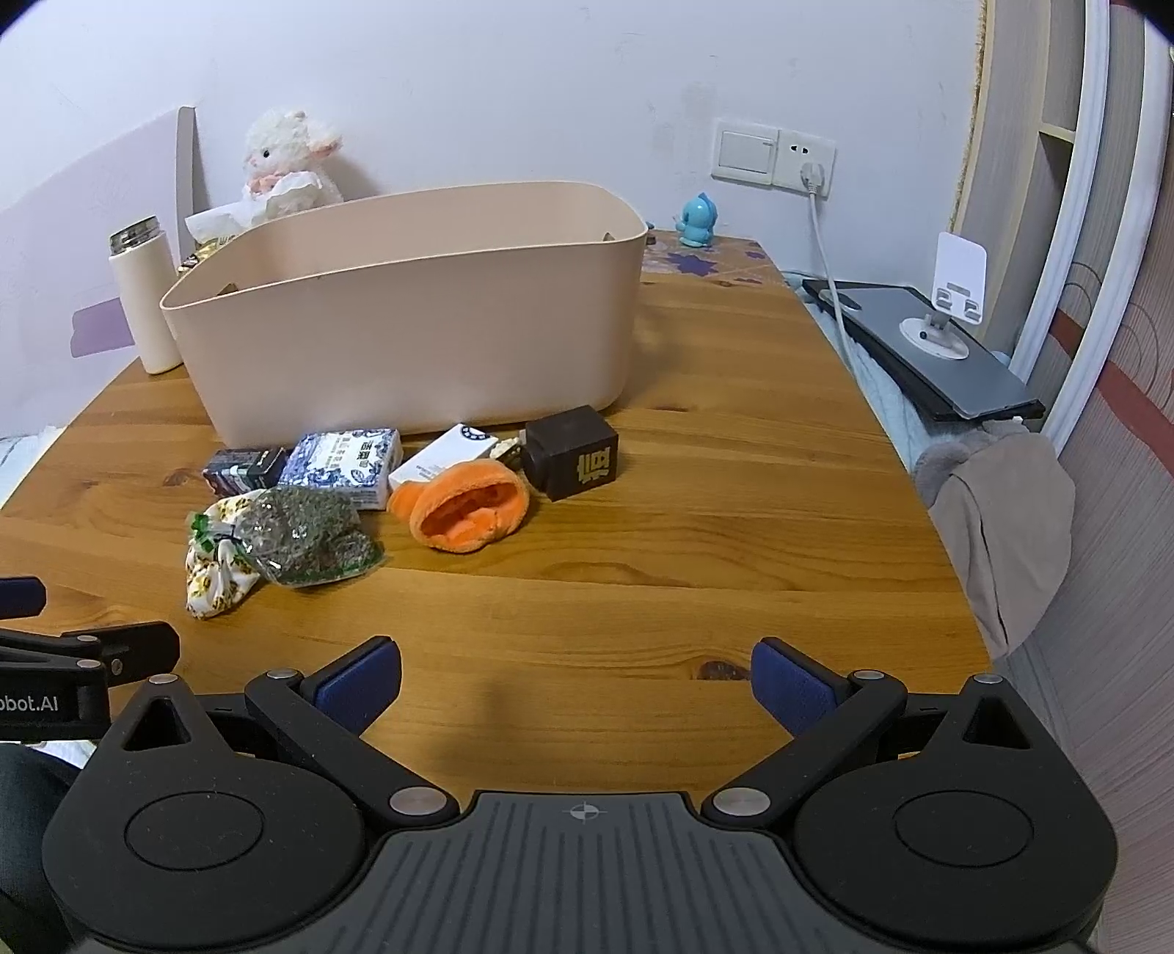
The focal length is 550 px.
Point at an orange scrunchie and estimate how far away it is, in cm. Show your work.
Location: (478, 501)
Edge pixels: (409, 527), (526, 485)
Span in the image = √((526 − 409)² + (527 − 485)²) = 124 px
Real span ≈ 6.1 cm
Depth = focal length × real span / span in the image = 550 × 6.1 / 124 = 27.1 cm
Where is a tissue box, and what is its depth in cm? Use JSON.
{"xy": [348, 461], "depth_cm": 27.6}
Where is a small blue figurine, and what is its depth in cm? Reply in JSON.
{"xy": [698, 216], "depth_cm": 60.4}
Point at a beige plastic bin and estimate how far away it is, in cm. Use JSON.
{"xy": [413, 312], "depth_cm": 25.6}
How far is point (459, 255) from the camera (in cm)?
23.8
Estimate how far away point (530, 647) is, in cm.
22.6
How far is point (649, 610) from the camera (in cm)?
24.2
